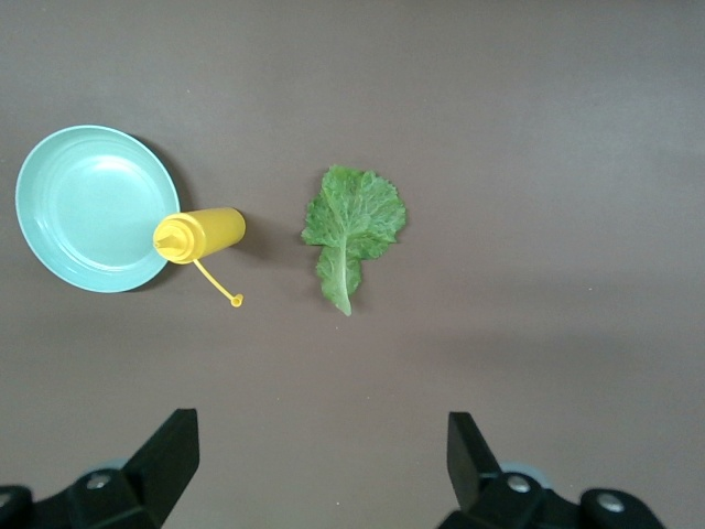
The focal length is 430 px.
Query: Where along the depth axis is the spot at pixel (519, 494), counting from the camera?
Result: Approximately 10.0 cm.
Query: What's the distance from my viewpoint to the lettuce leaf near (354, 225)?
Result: Approximately 50.1 cm.
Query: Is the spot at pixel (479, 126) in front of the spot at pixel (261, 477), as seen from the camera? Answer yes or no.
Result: Yes.
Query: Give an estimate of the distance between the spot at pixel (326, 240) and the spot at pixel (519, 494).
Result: Approximately 42.1 cm.
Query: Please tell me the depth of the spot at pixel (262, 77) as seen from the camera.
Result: Approximately 49.3 cm.
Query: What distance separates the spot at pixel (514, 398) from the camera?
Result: Approximately 56.3 cm.
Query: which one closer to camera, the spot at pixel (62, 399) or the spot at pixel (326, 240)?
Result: The spot at pixel (326, 240).
